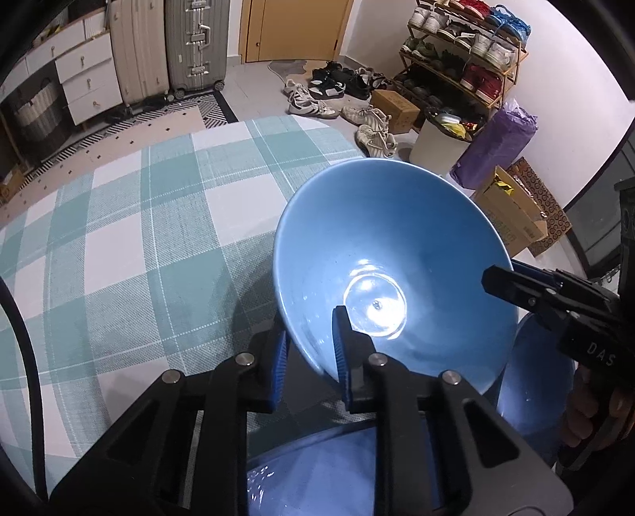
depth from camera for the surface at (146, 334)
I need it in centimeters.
18.4
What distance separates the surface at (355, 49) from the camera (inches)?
81.7
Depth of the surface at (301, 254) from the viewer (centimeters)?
16.1
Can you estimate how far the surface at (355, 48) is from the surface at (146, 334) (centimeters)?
311.0
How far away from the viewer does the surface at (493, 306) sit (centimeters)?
16.1
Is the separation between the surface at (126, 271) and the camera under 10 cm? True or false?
false
